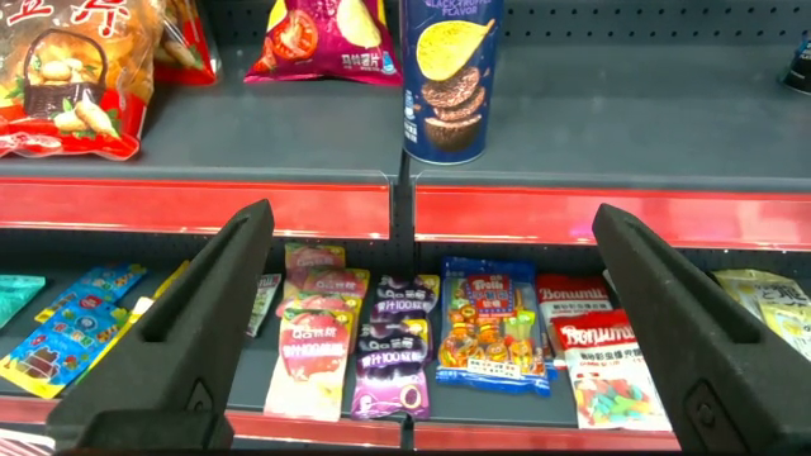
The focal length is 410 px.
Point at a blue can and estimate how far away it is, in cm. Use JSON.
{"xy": [449, 27], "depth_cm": 24.6}
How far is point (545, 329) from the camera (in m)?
0.66
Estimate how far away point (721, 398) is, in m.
0.07
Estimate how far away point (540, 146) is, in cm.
32.1
